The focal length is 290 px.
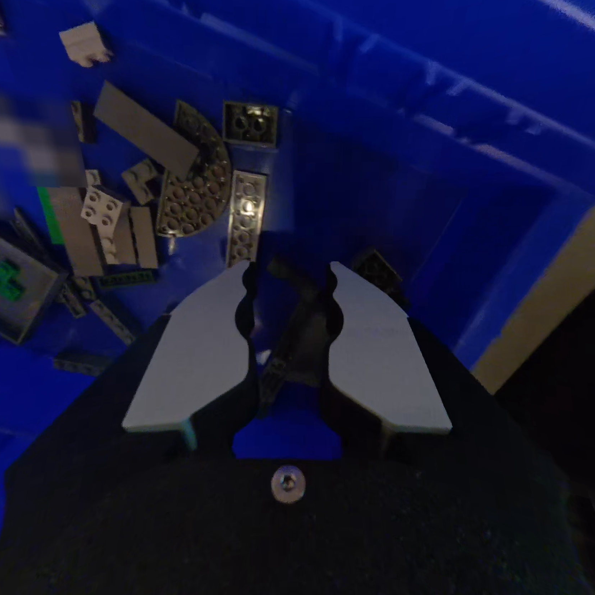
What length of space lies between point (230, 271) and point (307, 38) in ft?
0.252

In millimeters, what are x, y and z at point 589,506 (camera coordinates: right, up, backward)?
(226, -161, -236)

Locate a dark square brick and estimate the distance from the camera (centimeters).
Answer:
[251,123], 12.6 centimeters

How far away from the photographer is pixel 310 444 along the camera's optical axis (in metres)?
0.202

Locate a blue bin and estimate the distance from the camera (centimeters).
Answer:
[470, 97], 7.1 centimeters

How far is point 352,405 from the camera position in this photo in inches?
2.70

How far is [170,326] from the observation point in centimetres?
8.8

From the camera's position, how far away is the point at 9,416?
0.151 metres

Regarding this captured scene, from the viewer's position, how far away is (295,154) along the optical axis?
0.137 metres

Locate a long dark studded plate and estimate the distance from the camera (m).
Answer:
[293,335], 0.174 m

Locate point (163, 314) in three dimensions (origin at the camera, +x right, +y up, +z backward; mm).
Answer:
(-81, -9, -172)

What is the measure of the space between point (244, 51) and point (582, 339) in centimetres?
22.7

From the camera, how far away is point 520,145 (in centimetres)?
8.5

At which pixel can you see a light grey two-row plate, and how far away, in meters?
[245,216], 0.145 meters

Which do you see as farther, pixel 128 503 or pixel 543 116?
pixel 543 116

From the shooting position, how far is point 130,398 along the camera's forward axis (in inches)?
2.64

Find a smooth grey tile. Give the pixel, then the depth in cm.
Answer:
(144, 131), 12.2 cm

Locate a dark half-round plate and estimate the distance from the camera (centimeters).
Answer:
(195, 198), 14.3 centimeters

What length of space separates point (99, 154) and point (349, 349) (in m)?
0.150

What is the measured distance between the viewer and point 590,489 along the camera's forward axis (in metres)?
0.224

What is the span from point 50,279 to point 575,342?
30.0 centimetres

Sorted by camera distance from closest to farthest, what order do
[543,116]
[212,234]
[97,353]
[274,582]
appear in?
[274,582] < [543,116] < [212,234] < [97,353]

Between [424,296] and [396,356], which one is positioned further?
[424,296]
